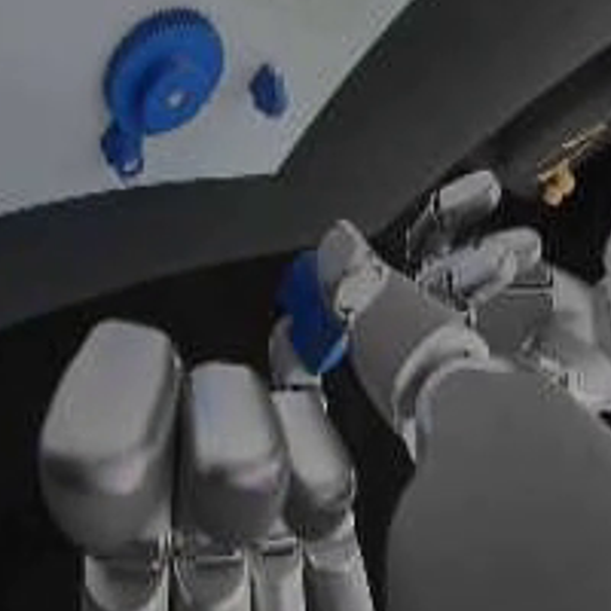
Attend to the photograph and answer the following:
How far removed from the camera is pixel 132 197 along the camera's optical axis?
0.920 ft

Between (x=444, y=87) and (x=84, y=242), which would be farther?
(x=444, y=87)

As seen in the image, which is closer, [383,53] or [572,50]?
[383,53]

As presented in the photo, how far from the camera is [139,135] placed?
214 millimetres

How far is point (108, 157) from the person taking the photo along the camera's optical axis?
0.700 feet

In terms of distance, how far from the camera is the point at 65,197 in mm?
226

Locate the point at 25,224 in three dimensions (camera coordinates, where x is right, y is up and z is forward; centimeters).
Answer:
(-16.9, 4.7, 22.6)

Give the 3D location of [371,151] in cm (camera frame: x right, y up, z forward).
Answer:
(6.9, 14.0, 45.4)

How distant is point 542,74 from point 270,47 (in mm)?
431

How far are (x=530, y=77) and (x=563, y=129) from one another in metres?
1.067

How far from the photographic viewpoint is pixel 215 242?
42.2cm

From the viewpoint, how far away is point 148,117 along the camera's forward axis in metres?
0.195

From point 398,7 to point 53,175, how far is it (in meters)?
0.225

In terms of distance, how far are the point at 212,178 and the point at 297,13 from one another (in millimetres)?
132

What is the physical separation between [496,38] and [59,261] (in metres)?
0.406

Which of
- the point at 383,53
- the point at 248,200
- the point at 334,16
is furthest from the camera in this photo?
the point at 248,200

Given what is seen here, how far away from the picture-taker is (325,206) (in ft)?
1.695

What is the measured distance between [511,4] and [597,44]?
26.7cm

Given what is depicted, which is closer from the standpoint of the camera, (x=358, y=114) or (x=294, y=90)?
(x=294, y=90)

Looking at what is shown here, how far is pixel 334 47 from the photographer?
0.267 m

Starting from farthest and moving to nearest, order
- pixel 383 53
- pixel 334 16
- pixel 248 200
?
pixel 248 200, pixel 383 53, pixel 334 16

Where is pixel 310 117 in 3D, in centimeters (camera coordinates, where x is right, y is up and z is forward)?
(0.1, 12.0, 32.6)

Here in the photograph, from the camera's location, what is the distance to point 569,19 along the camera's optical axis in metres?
0.374
